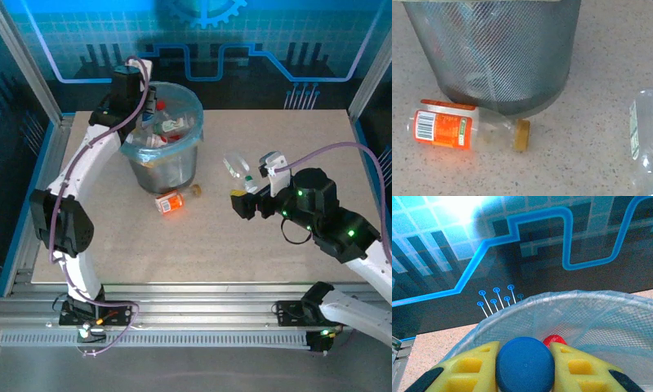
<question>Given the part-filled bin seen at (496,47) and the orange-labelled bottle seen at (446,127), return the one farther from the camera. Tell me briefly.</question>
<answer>My answer is the orange-labelled bottle.</answer>
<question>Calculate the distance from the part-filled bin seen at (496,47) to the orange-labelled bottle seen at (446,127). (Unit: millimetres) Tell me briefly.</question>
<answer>Somewhere around 129 millimeters.</answer>
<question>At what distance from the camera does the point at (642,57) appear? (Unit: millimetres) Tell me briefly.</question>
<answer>Close to 562 millimeters.</answer>
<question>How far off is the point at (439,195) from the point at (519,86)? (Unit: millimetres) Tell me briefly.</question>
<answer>About 171 millimeters, straight-line.</answer>
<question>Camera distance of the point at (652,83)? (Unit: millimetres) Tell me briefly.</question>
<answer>Its depth is about 528 millimeters.</answer>
